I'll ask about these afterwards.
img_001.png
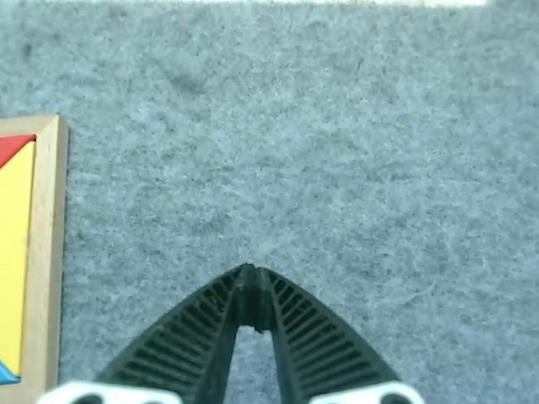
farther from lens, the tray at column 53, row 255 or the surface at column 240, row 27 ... the surface at column 240, row 27
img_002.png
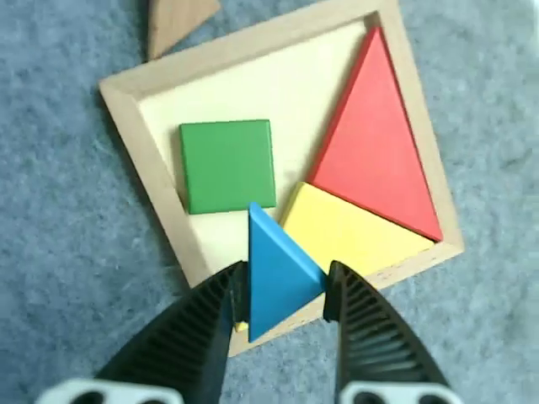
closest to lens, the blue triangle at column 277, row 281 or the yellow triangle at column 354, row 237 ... the blue triangle
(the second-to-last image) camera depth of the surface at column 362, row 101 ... 179 millimeters
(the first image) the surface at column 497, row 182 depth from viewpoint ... 166 millimeters
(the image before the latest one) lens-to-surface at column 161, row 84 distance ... 184 millimeters
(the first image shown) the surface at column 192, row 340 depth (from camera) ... 90 millimeters
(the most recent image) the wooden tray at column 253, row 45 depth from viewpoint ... 143 millimeters
